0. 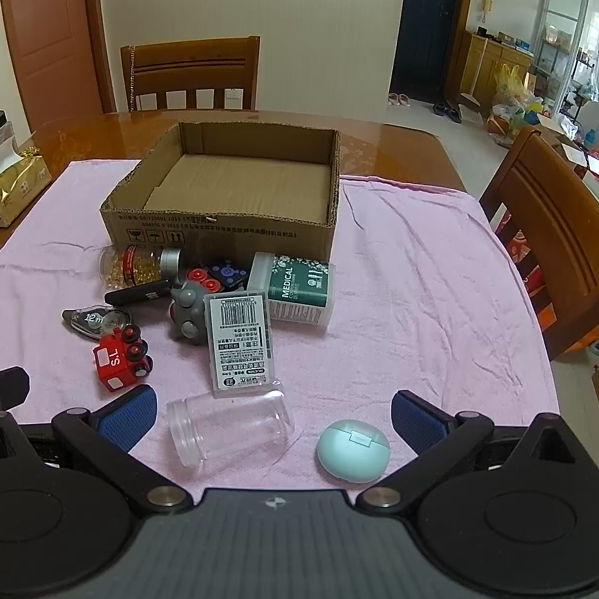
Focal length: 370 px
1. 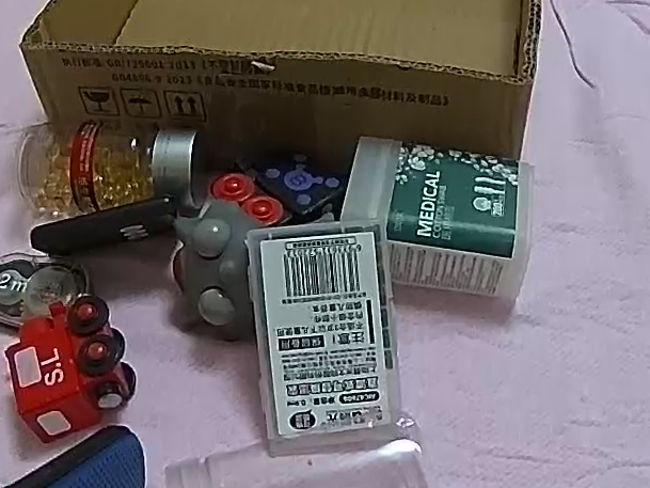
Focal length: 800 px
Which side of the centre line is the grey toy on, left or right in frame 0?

Left.

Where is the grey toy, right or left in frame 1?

Left.

